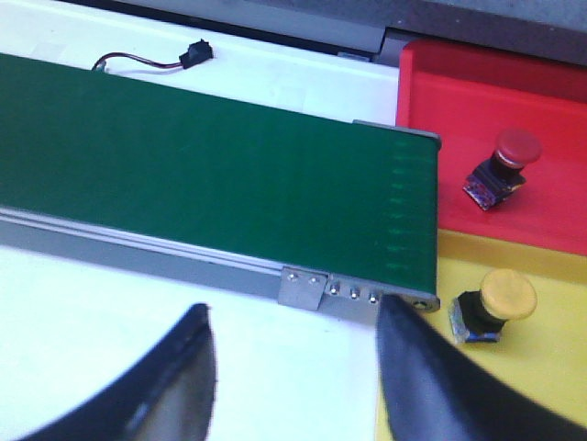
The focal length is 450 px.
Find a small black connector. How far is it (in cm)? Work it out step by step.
Location: (198, 52)
Endpoints: (180, 60), (211, 47)
Size in pixels = sqrt((211 - 180)**2 + (60 - 47)**2) = 34 px
Real size ~ 3.9 cm
Distance = focal length * real size / size in pixels = 450 * 3.9 / 34 = 51.6 cm
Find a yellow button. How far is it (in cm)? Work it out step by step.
Location: (508, 296)
Endpoints: (481, 294), (536, 294)
Size in pixels = 536 - 481 = 55 px
Real size ~ 3.7 cm
Distance = focal length * real size / size in pixels = 450 * 3.7 / 55 = 30.3 cm
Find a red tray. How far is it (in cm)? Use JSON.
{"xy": [463, 92], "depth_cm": 53.1}
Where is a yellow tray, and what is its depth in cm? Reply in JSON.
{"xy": [538, 357], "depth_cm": 36.7}
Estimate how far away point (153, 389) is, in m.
0.075
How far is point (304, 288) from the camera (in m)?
0.336
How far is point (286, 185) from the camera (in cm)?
35.4
